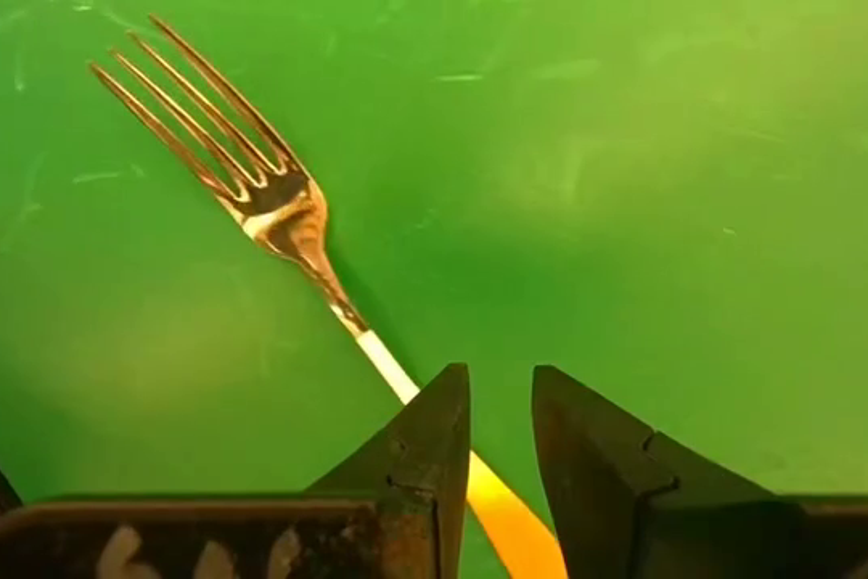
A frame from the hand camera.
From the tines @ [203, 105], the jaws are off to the right as seen in the photo.
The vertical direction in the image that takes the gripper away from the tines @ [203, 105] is down.
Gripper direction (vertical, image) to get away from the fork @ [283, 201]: down.
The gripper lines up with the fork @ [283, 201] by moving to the left.
